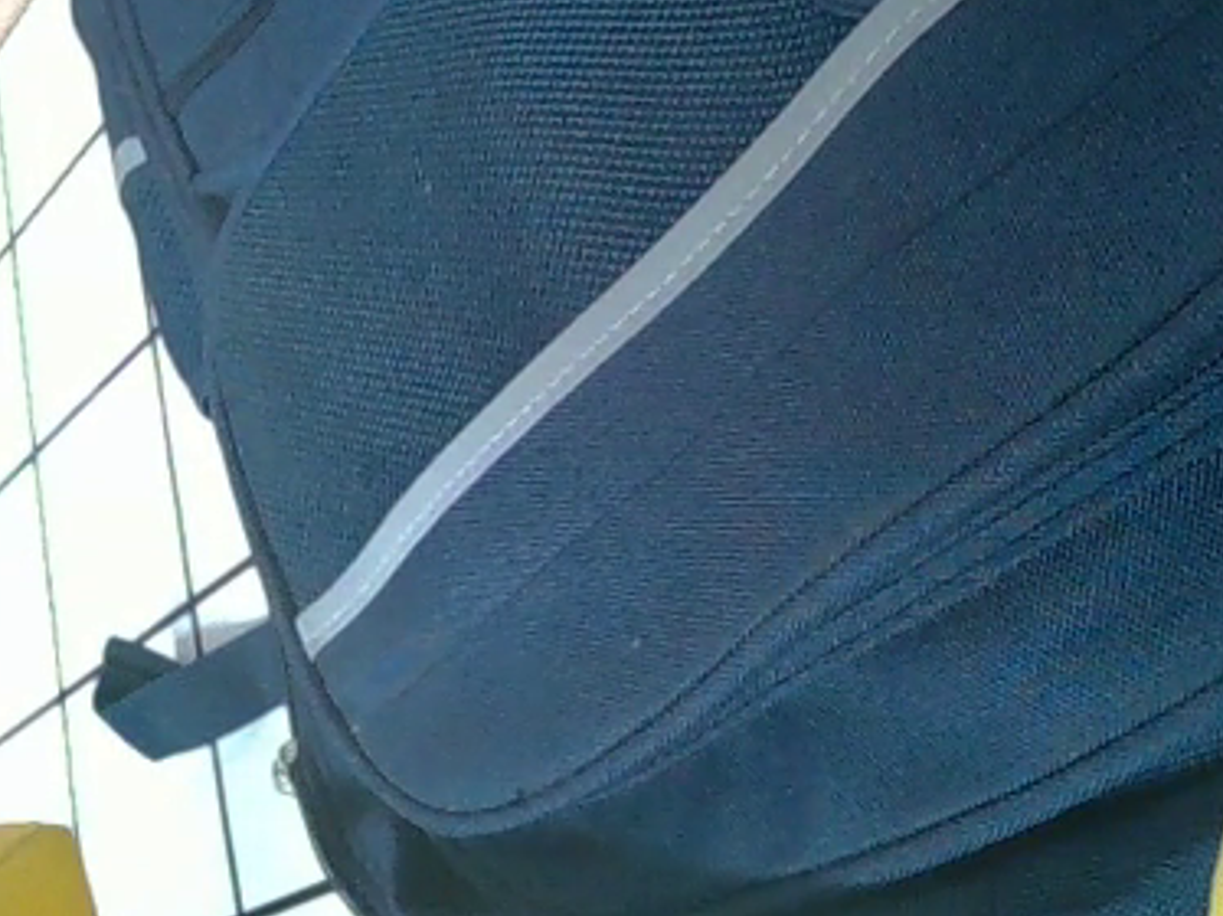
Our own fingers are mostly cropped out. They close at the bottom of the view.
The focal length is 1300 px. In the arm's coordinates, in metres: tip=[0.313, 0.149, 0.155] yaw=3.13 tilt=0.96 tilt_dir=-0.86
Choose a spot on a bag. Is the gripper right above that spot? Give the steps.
Bag: pixel (884, 361)
Spot straight below the gripper: (1159, 785)
Gap right in the picture ≈ -0.021 m
Gap up in the picture ≈ 0.053 m
Picture right, in the arm's axes = (cos(yaw), sin(yaw)) = (cos(3.13), sin(3.13)) = (-1.000, 0.012)
Picture up, in the arm's axes = (-sin(yaw), cos(yaw)) = (-0.012, -1.000)
Move = gap right × picture right + gap up × picture up = -0.021 × (-1.000, 0.012) + 0.053 × (-0.012, -1.000) = (0.020, -0.053) m
Target = tip + move = (0.313, 0.149) + (0.020, -0.053) = (0.333, 0.096) m
Length of the move = √(0.020² + (-0.053)²) = 0.057 m
Lined up (within 0.02 m)? 0.057 ≥ 0.02, so no
